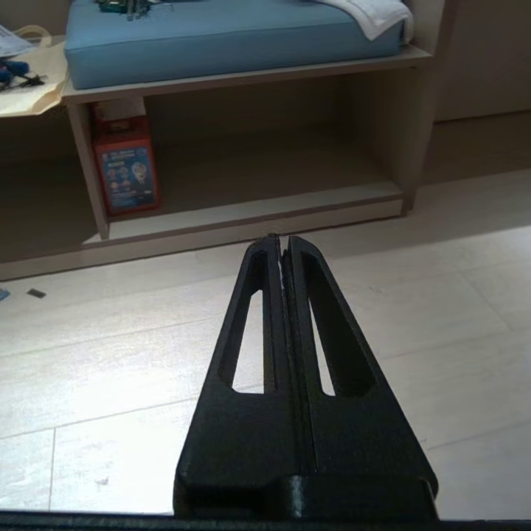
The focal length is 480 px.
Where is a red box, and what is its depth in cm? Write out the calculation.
Location: (122, 141)
Opposite edges: (118, 120), (133, 211)
Size in pixels = sqrt((133 - 118)**2 + (211 - 120)**2) = 92 px
True size ~ 22.4 cm
Depth = focal length * true size / size in pixels = 480 * 22.4 / 92 = 116.9 cm
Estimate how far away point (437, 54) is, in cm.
106.7
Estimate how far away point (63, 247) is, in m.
1.14
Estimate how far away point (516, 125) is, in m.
1.74
